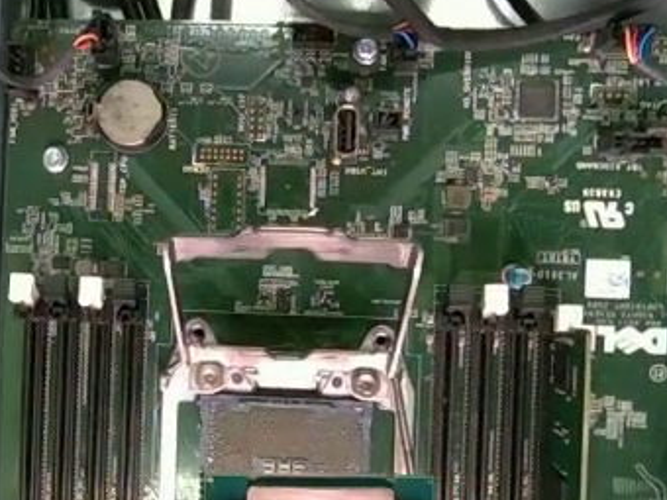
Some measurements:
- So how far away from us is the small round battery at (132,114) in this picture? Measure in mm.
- 236 mm
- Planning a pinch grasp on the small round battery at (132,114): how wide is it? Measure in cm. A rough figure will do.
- 2 cm
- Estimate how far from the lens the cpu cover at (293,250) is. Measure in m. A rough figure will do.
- 0.23 m
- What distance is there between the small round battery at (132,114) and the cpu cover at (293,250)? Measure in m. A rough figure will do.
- 0.06 m
